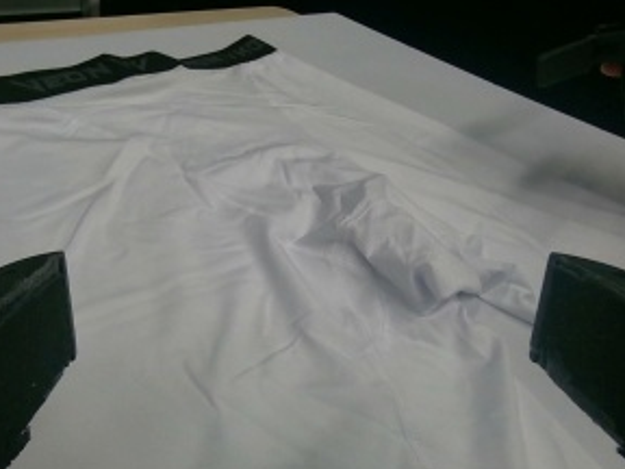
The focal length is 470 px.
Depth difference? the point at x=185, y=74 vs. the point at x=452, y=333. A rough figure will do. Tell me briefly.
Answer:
151 millimetres behind.
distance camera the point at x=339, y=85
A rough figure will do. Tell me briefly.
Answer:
The depth is 456 millimetres.
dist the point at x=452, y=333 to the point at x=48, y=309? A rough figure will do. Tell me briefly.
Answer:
Looks like 199 millimetres.
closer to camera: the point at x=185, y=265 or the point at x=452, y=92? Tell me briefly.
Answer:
The point at x=185, y=265 is nearer the lens.
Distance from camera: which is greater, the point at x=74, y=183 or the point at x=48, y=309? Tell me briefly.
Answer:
Looks like the point at x=74, y=183.
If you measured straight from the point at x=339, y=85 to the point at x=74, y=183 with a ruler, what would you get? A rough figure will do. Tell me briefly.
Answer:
Around 285 millimetres, point to point.
